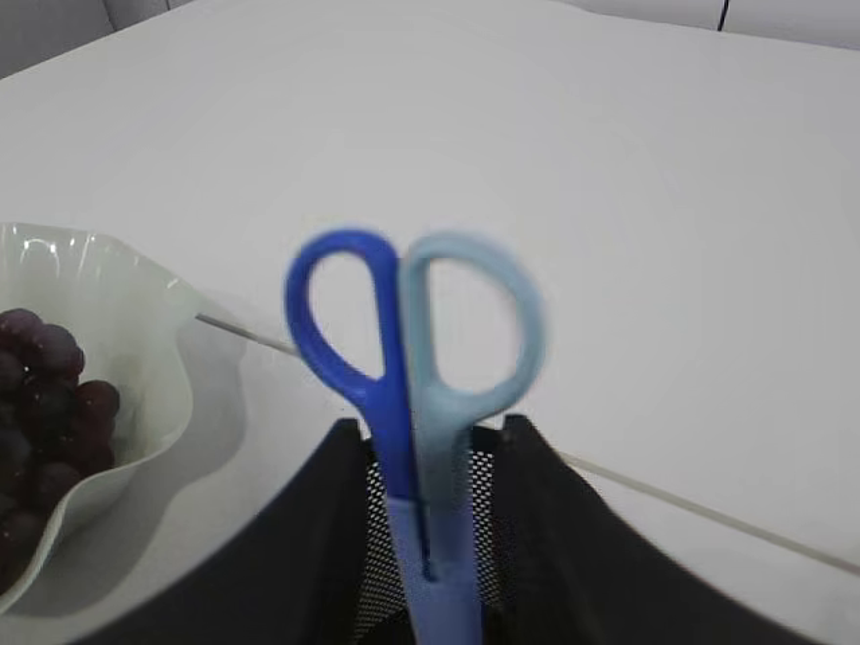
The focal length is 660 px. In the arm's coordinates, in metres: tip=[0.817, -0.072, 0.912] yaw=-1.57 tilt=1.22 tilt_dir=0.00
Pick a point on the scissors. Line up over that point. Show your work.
Scissors: pixel (410, 350)
Where the gripper would land: (426, 435)
Gap right in the picture ~ -0.003 m
Gap up in the picture ~ 0.002 m
Picture right, in the arm's axes = (cos(yaw), sin(yaw)) = (cos(-1.57), sin(-1.57)) = (0.001, -1.000)
Picture up, in the arm's axes = (-sin(yaw), cos(yaw)) = (1.000, 0.001)
Move = gap right * picture right + gap up * picture up = -0.003 * (0.001, -1.000) + 0.002 * (1.000, 0.001) = (0.002, 0.003) m
Goal = tip + move = (0.817, -0.072) + (0.002, 0.003) = (0.819, -0.069) m
Distance to move = sqrt(0.002**2 + 0.003**2) = 0.004 m
Already lined up (within 0.02 m)? 0.004 < 0.02, so yes
